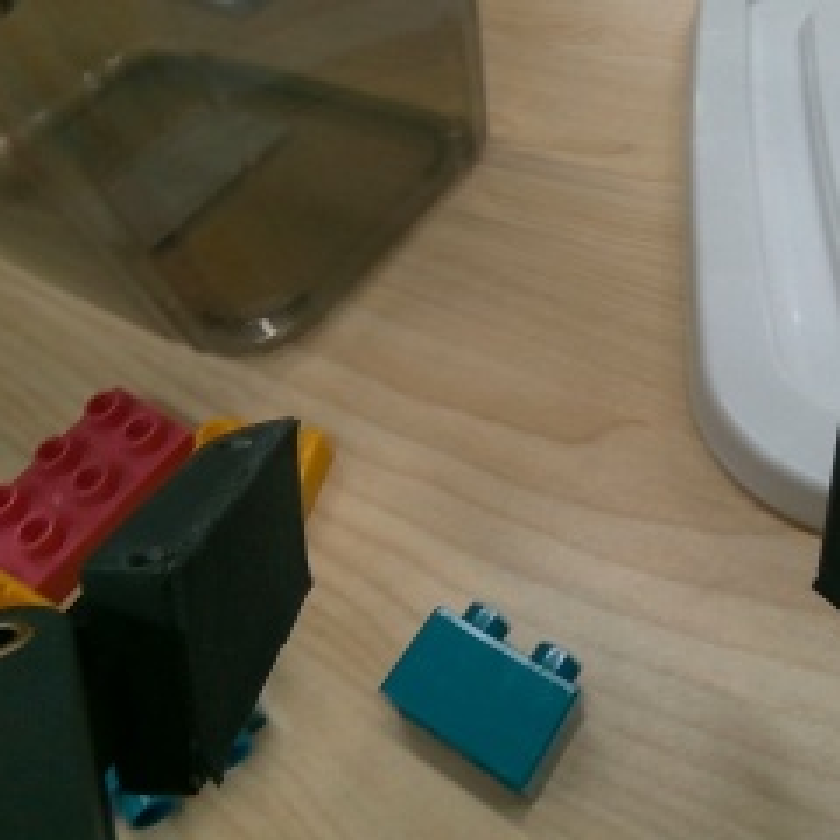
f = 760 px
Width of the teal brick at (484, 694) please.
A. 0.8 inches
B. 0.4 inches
A
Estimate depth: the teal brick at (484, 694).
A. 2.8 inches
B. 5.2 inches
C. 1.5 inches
B
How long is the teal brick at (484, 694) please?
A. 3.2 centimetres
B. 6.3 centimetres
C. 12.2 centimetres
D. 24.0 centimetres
A
